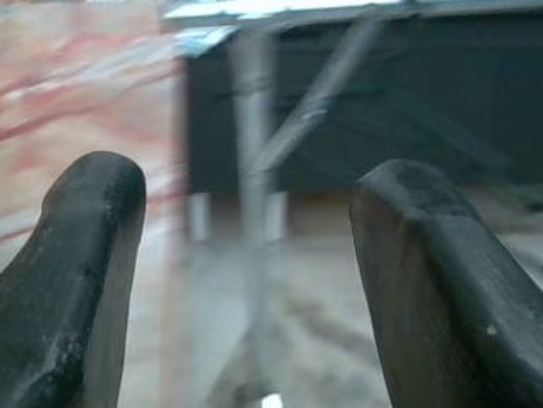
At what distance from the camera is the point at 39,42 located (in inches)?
19.45

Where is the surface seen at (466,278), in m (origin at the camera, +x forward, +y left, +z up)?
(0.069, -0.023, -0.009)

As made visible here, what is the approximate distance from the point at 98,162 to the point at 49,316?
0.042 m

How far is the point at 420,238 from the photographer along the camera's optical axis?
0.077 m

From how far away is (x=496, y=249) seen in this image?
0.242 ft

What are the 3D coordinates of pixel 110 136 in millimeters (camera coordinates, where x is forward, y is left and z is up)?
(339, 100, 42)

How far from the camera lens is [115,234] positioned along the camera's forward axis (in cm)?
7.4

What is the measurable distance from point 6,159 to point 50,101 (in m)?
0.088

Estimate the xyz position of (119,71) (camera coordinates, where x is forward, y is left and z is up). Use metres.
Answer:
(0.433, 0.122, 0.106)

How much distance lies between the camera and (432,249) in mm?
74

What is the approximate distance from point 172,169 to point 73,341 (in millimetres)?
264

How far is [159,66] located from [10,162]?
0.575ft

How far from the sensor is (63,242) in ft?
0.220

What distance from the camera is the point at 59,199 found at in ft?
0.264

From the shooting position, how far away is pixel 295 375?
3.573 ft

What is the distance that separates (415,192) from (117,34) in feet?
1.601

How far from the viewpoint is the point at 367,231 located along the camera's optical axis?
0.100m

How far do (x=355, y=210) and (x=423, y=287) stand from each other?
0.114ft
